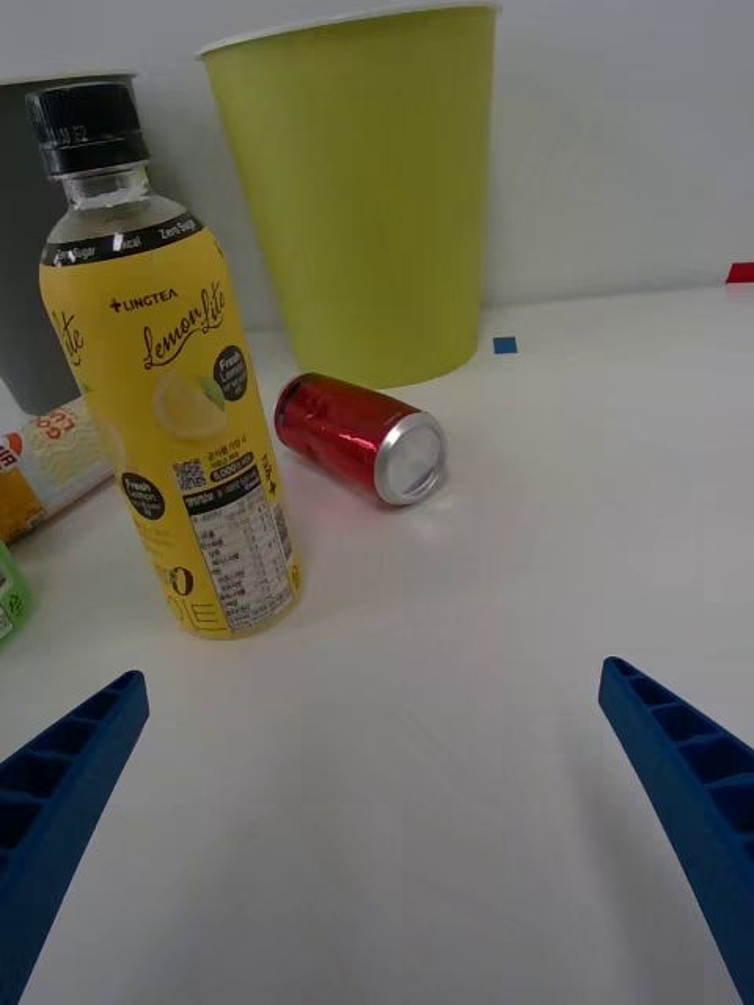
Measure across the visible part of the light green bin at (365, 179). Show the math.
Actual size ≈ 22.6 cm
Edges: (345, 19), (407, 381)
Size in pixels = √((407 - 345)² + (381 - 19)²) = 367 px
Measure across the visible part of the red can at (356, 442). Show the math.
Actual size ≈ 5.3 cm
Edges: (339, 479), (380, 394)
Size in pixels = √((380 - 339)² + (479 - 394)²) = 94 px
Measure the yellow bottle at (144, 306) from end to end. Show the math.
Actual size ≈ 20.3 cm
Edges: (54, 88), (273, 619)
Size in pixels = √((273 - 54)² + (619 - 88)²) = 574 px
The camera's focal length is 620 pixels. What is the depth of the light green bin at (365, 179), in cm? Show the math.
Distance from the camera = focal length · actual size / size in pixels = 620 · 22.6 / 367 = 38.2 cm
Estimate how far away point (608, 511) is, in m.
0.318
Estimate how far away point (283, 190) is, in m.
0.403
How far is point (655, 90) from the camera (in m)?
0.497
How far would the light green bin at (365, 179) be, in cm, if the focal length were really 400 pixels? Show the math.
Distance from the camera = focal length · actual size / size in pixels = 400 · 22.6 / 367 = 24.6 cm
